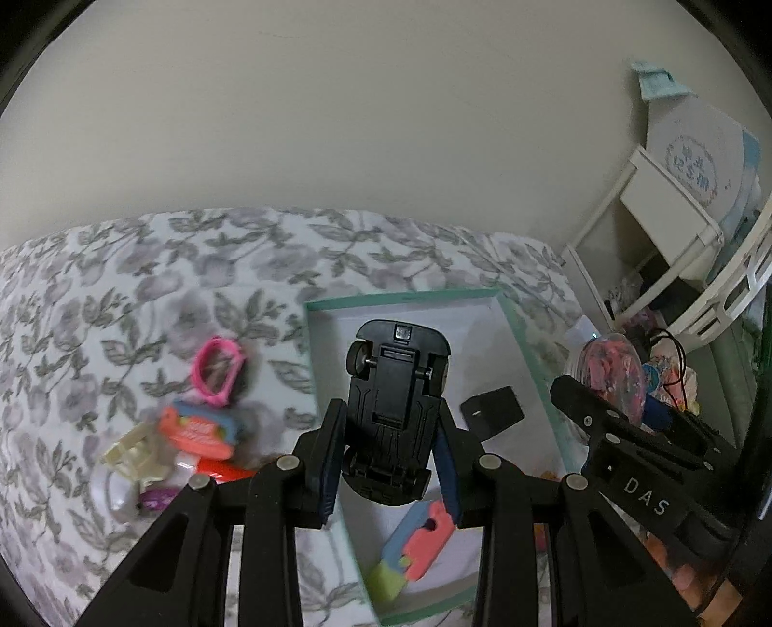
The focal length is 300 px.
Planning a pinch grasp: is the black toy car narrower than the 7 centimeters finger gap? Answer: Yes.
depth from camera for the black toy car
Measure in centimeters. Number only. Answer: 10.2
